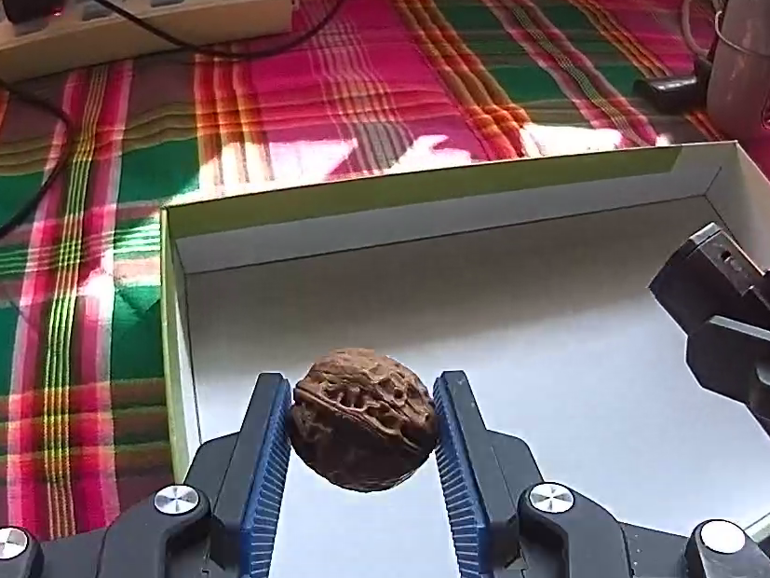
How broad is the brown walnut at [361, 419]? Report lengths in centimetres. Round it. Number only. 3
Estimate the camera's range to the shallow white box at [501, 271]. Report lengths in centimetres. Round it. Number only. 20
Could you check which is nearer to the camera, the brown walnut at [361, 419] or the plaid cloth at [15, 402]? brown walnut
